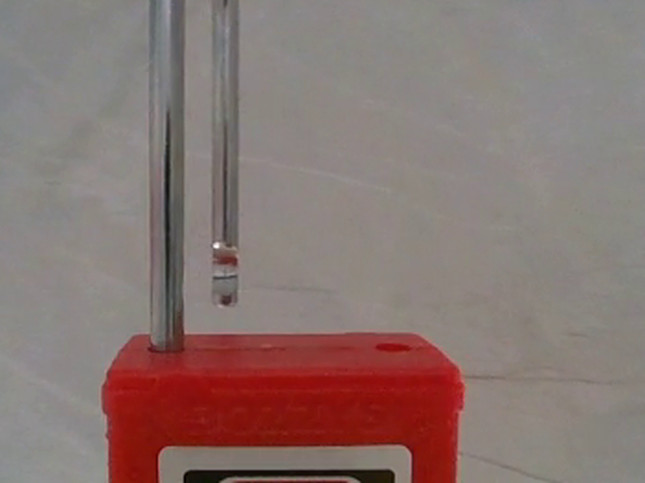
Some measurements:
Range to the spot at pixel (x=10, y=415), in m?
Roughly 0.199 m.

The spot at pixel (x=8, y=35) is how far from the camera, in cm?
20.2 cm or so.

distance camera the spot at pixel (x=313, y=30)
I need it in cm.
17.5 cm.

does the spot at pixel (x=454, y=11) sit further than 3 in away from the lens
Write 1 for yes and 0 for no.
1

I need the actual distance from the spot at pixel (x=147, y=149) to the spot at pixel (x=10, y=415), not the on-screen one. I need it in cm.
Best guess: 8.7 cm.

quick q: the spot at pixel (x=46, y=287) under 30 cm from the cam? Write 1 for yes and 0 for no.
1

